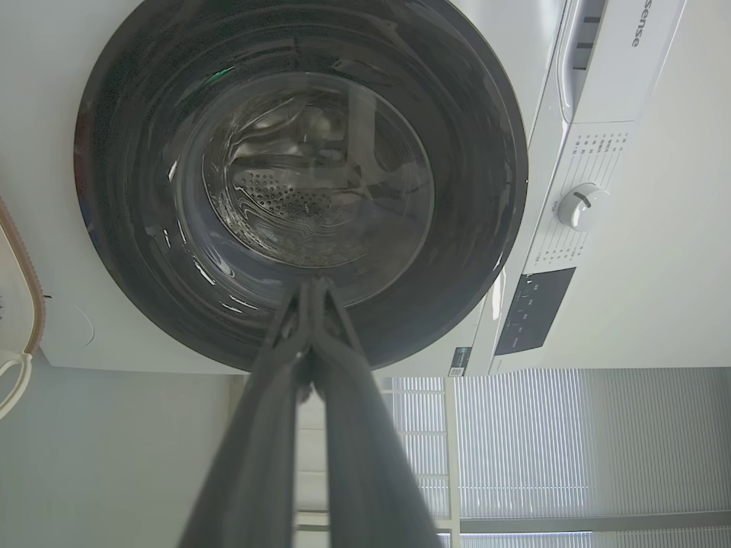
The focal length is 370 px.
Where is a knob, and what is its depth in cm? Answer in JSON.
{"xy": [582, 210], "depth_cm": 45.0}
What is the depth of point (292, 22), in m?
0.34
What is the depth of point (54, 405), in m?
0.68
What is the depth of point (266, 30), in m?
0.34
